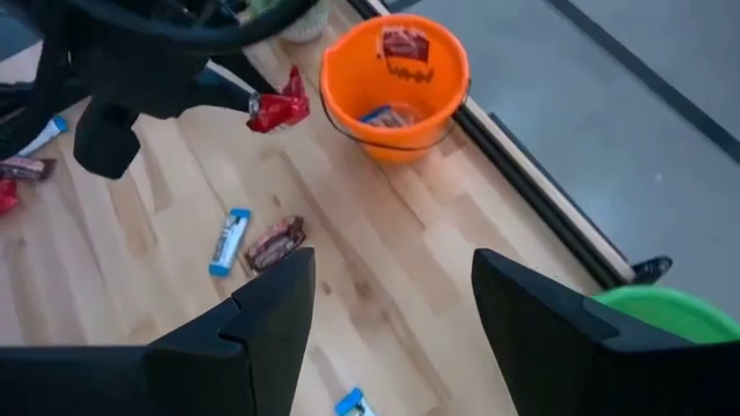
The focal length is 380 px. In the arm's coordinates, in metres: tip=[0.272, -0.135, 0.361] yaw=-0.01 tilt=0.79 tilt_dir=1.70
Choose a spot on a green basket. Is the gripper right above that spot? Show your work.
Green basket: pixel (668, 310)
Going straight down, the gripper lands at: (423, 348)
Error right in the picture ≈ 0.212 m
Error up in the picture ≈ 0.021 m
Picture right, in the arm's axes = (cos(yaw), sin(yaw)) = (cos(-0.01), sin(-0.01)) = (1.000, -0.010)
Picture up, in the arm's axes = (-sin(yaw), cos(yaw)) = (0.010, 1.000)
Move = error right * picture right + error up * picture up = 0.212 * (1.000, -0.010) + 0.021 * (0.010, 1.000) = (0.212, 0.019) m
New position = tip + move = (0.272, -0.135) + (0.212, 0.019) = (0.484, -0.116) m
Length of the move = sqrt(0.212^2 + 0.019^2) = 0.213 m
Lined up (within 0.02 m)? 0.213 >= 0.02, so no
